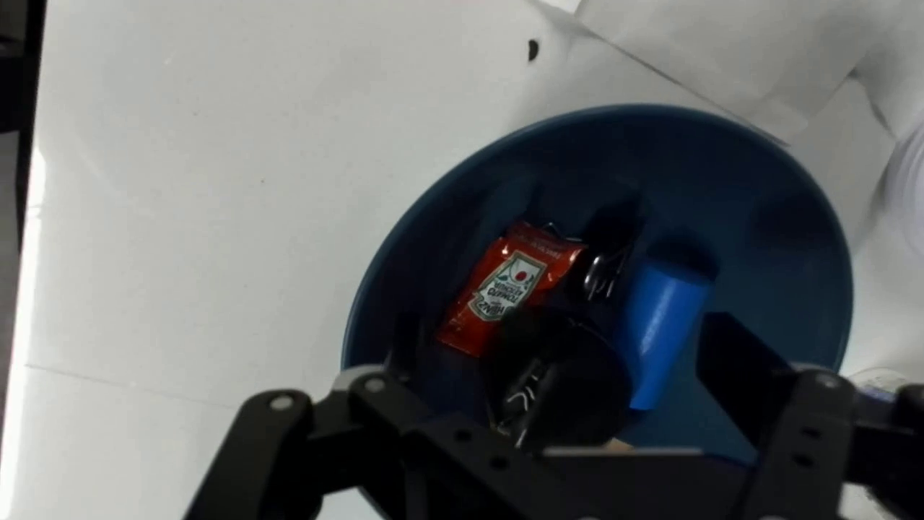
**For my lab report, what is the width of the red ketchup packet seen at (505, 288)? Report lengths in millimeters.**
25 mm

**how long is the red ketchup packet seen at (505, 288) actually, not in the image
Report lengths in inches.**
2.5 in

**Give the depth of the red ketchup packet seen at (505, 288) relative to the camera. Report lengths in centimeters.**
21.1 cm

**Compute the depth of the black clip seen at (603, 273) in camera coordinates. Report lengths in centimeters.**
21.1 cm

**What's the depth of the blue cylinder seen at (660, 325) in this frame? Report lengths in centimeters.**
20.9 cm

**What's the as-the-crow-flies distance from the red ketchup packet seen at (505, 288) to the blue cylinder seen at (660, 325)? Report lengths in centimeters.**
6.3 cm

